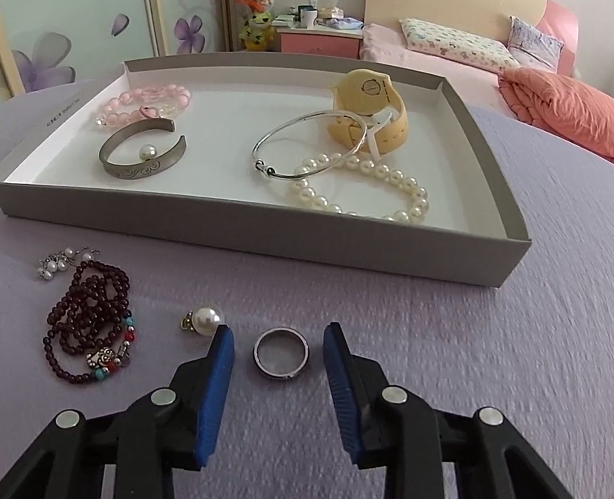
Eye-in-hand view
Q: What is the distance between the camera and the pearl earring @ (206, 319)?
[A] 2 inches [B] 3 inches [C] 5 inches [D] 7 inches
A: [C]
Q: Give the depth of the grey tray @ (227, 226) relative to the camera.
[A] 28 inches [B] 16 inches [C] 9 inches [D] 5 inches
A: [D]
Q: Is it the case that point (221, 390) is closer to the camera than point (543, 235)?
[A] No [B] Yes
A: [B]
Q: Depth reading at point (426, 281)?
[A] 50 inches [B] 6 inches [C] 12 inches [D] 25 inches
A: [B]
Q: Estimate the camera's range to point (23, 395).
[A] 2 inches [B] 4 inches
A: [B]
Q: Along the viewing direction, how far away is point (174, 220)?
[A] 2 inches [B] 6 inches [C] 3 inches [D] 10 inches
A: [B]
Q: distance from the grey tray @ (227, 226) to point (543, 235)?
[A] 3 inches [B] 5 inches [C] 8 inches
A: [C]
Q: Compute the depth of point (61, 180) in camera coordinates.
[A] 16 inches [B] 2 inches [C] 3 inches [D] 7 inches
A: [D]
